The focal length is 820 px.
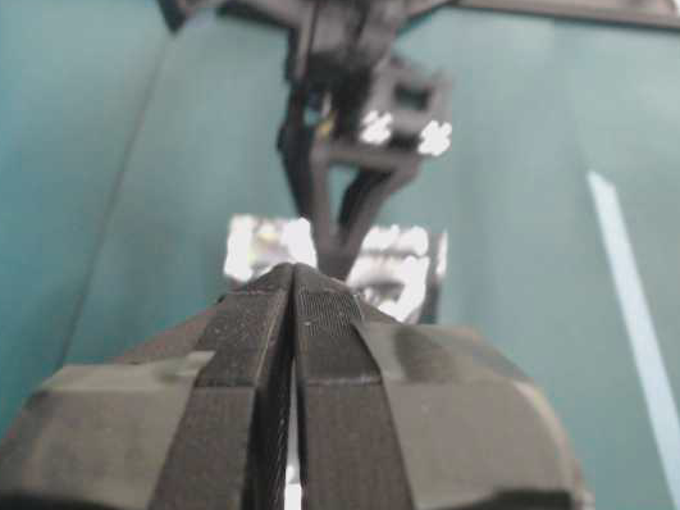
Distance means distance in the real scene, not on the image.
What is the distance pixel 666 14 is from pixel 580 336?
1.362ft

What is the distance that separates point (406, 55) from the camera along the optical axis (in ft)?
2.30

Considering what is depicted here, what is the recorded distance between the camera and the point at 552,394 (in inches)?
18.71

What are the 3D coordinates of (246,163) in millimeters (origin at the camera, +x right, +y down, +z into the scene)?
(-68, -67, 590)

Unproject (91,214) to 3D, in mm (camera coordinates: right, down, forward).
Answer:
(-167, -27, 542)

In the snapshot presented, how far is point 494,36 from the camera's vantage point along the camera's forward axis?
0.73 m

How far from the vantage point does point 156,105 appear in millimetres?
628

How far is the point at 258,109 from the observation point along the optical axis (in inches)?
25.00

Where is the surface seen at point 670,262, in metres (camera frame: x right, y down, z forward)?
(0.224, 0.005, 0.559)

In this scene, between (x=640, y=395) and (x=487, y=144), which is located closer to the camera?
(x=640, y=395)

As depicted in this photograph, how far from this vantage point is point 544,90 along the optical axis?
685 millimetres

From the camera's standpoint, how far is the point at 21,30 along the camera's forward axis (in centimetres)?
68.4

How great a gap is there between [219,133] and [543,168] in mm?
245

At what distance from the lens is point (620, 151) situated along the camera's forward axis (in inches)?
25.13

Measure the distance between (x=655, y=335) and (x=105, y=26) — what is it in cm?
50.6

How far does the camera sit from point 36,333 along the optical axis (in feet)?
1.54

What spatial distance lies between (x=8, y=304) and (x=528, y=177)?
0.37 metres

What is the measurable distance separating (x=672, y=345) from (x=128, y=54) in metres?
0.47

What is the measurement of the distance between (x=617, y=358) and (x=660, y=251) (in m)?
0.11

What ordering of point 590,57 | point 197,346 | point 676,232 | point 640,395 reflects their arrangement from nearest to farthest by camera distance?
point 197,346 → point 640,395 → point 676,232 → point 590,57

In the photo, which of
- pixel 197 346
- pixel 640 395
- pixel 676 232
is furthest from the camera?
pixel 676 232

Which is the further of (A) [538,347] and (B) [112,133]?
(B) [112,133]
